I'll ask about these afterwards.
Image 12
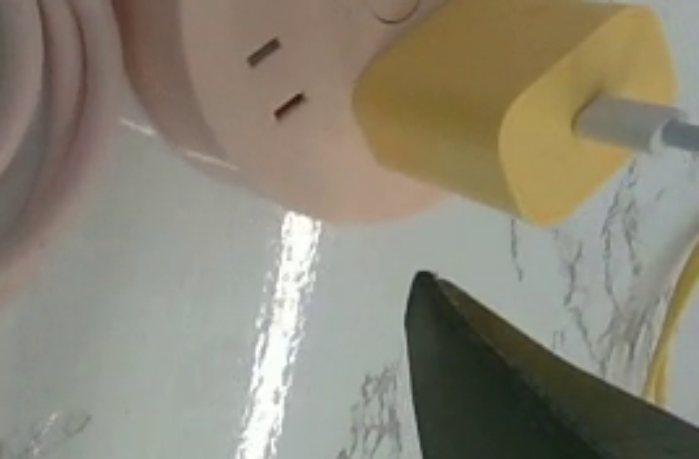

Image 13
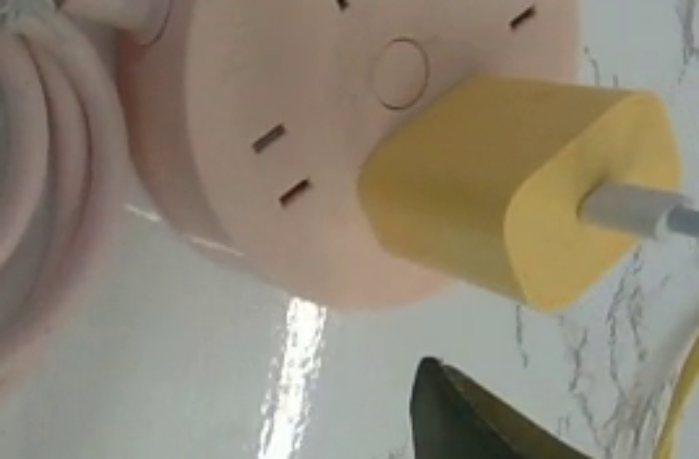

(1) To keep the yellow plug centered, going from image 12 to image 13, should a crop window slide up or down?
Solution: down
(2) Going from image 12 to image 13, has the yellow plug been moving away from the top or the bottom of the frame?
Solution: the top
